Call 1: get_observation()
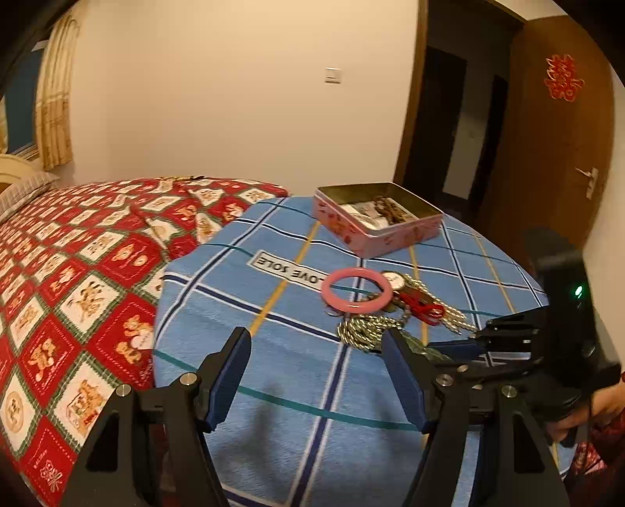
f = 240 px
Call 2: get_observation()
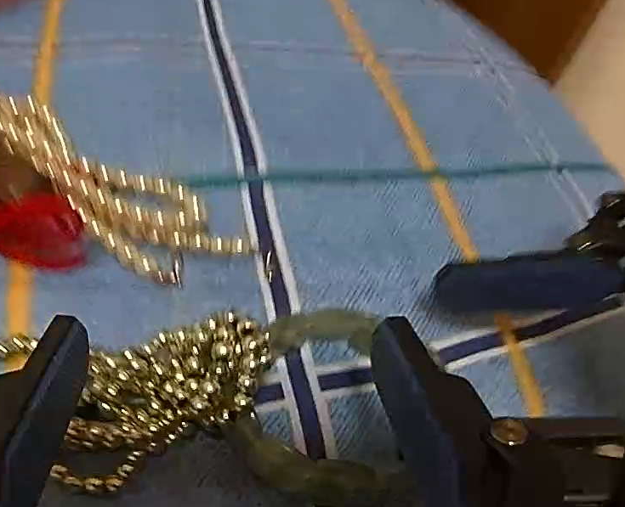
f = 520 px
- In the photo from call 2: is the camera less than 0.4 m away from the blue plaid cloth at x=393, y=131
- yep
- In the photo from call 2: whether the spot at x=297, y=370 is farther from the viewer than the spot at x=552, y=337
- nope
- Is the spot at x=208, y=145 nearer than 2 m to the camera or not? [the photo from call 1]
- yep
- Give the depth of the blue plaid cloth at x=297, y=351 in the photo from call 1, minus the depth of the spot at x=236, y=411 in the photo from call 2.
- 0.058 m
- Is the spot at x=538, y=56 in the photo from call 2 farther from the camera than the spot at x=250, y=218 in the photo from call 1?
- yep
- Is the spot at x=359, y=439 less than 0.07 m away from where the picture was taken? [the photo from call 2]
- nope
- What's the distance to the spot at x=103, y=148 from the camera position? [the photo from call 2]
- 0.170 m
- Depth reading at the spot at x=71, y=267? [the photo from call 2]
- 0.140 m
